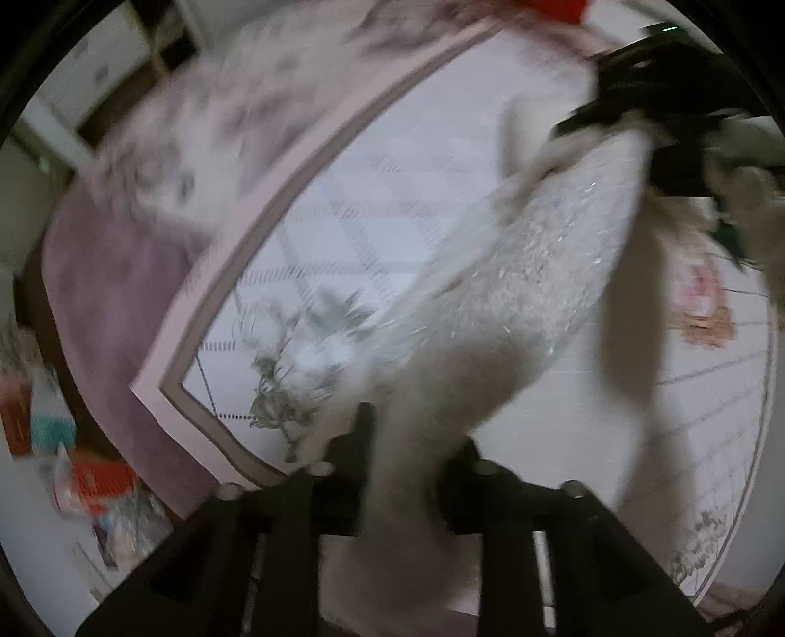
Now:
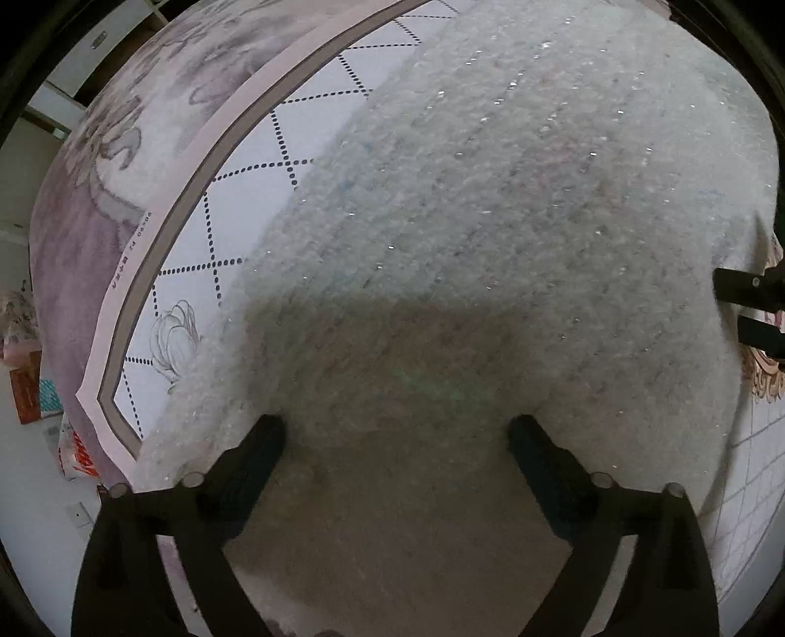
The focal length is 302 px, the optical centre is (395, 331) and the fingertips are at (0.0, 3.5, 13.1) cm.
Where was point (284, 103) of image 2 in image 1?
[336, 163]
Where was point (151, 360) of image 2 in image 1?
[232, 344]
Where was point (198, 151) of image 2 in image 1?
[263, 196]
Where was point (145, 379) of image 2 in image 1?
[224, 361]
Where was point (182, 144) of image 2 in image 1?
[243, 190]
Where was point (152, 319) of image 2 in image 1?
[234, 314]
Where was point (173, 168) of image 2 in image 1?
[238, 207]
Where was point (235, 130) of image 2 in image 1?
[296, 180]
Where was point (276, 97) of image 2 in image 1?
[329, 154]
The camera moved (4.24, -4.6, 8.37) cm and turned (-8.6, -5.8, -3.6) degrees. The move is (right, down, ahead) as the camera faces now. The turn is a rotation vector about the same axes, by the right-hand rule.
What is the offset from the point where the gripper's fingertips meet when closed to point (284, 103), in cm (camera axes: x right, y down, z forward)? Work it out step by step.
Match in image 1: (336, 163)
Lens distortion: too large to triangulate
Estimated depth ≈ 13.6 cm
Right of the camera ≈ -6.8 cm
Down from the camera ≈ -14.0 cm
From the fingertips = (right, down, depth) - fingertips = (-6.8, -14.0, 13.6) - (0.0, 3.5, 13.1) = (-6.8, -17.5, 0.5) cm
Between the fingers? no
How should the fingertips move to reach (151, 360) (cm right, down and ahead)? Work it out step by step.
Match in image 1: (232, 344)
Lens distortion: too large to triangulate
Estimated depth ≈ 13.6 cm
Right of the camera ≈ -14.6 cm
Down from the camera ≈ 1.8 cm
From the fingertips = (right, down, depth) - fingertips = (-14.6, 1.8, 13.6) - (0.0, 3.5, 13.1) = (-14.6, -1.7, 0.5) cm
Between the fingers? no
